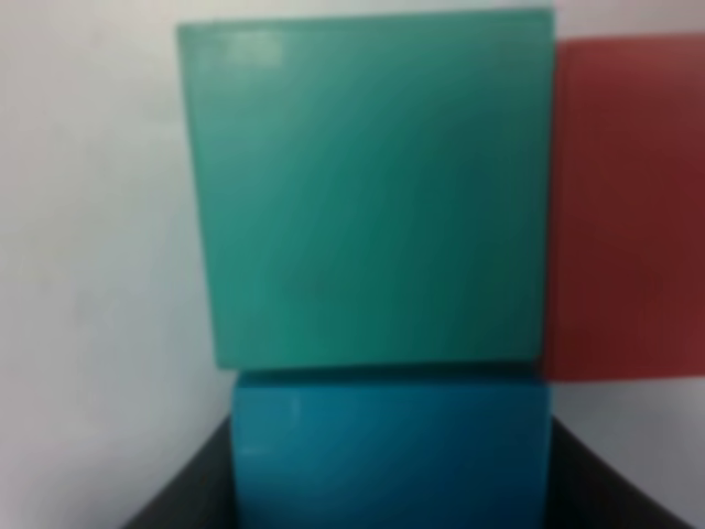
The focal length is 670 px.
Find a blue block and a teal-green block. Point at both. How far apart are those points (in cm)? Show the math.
Blue block: at (390, 451), depth ≈ 8.8 cm
Teal-green block: at (375, 198), depth ≈ 7.7 cm
Offset in the image plane ≈ 3.2 cm
Depth offset = 8.8 - 7.7 = 1.1 cm
Straight-line distance = √(offset in the image plane² + depth offset²) = √(3.2² + 1.1²) = 3.4 cm
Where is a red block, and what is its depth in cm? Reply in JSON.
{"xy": [627, 209], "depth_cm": 7.6}
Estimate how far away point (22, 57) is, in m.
0.108
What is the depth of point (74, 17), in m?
0.106
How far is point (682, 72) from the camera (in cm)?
7.2
